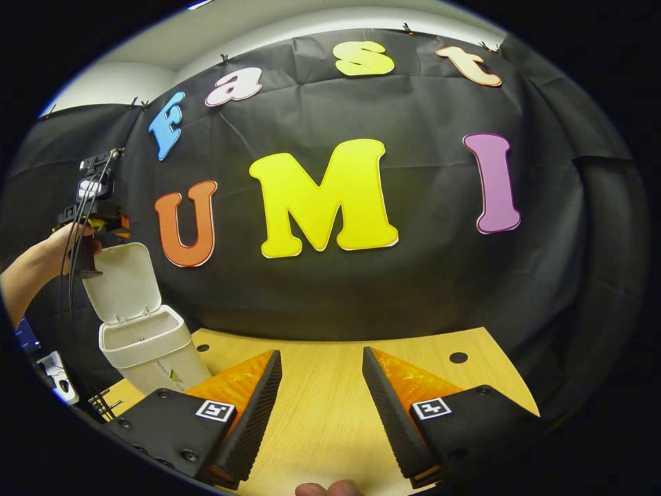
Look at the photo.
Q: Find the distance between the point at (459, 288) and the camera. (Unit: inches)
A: Approximately 20.7 in.
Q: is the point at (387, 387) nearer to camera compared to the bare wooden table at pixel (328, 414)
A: Yes.
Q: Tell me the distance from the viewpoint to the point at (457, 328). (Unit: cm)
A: Approximately 58.2 cm.
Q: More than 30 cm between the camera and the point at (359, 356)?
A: Yes.
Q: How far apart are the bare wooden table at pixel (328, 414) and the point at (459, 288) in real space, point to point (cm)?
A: Approximately 49.1 cm.
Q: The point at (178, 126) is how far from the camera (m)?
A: Approximately 0.556 m.
